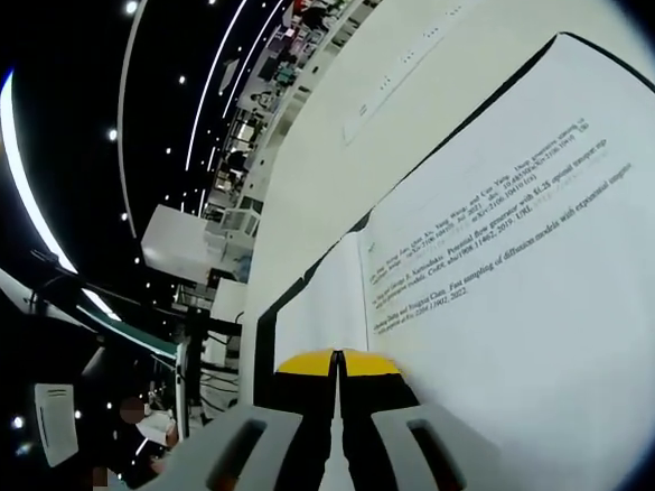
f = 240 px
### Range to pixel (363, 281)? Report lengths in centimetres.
13.4 cm.

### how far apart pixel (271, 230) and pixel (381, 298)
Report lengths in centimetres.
39.9 cm.

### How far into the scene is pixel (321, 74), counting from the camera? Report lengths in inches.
65.5 in.

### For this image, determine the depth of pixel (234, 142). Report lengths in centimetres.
492.0 cm.

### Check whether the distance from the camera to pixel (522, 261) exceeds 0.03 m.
Yes.

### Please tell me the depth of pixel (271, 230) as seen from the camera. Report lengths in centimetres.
48.4 cm.

